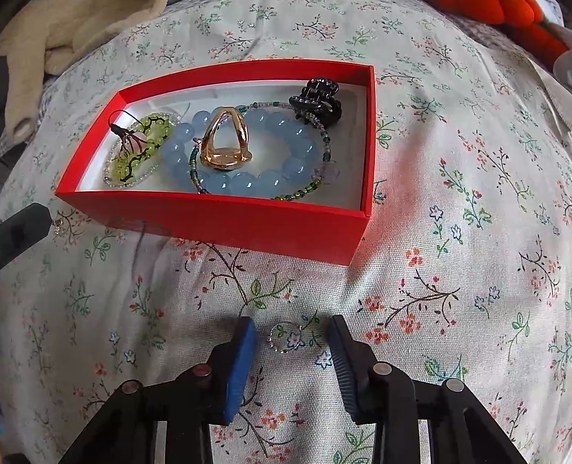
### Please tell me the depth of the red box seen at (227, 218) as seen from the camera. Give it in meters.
0.093 meters or so.

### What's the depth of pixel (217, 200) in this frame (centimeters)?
I'd say 7.9 centimeters.

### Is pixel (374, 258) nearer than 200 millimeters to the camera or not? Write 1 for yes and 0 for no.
1

